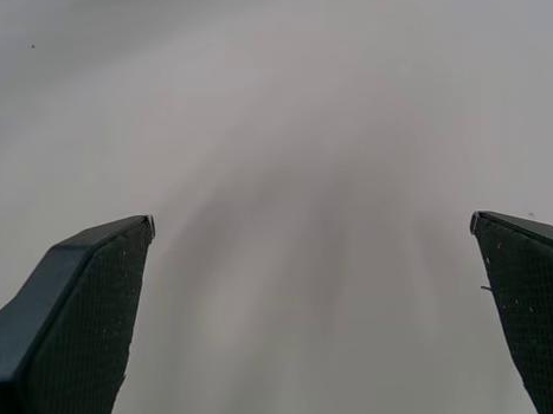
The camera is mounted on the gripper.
**Question:** Report the depth value at pixel column 327, row 266. Tell me briefly.
**Answer:** The depth at pixel column 327, row 266 is 15.4 cm.

**Question:** i need the depth for pixel column 478, row 218
Tell me briefly.
**Answer:** The depth at pixel column 478, row 218 is 10.2 cm.

**Question:** How far does pixel column 478, row 218 sit from pixel column 259, row 188? Use a full sentence.
**Answer:** Pixel column 259, row 188 and pixel column 478, row 218 are 8.8 cm apart.

**Question:** Tell me if pixel column 216, row 315 is farther away than pixel column 534, row 265. Answer yes or no.
**Answer:** yes

**Question:** Determine the distance from pixel column 534, row 265 to pixel column 122, row 358. Use a full sentence.
**Answer:** Pixel column 534, row 265 and pixel column 122, row 358 are 7.3 cm apart.

**Question:** Need the closer of pixel column 259, row 188 and pixel column 95, row 258 to the camera. Use a full sentence.
**Answer:** The nearer to the camera, of pixel column 259, row 188 and pixel column 95, row 258, is pixel column 95, row 258.

**Question:** What depth would a depth sensor at the camera report for pixel column 122, row 358? Use a full sentence.
**Answer:** From the viewpoint of this photo, pixel column 122, row 358 is 8.3 cm away.

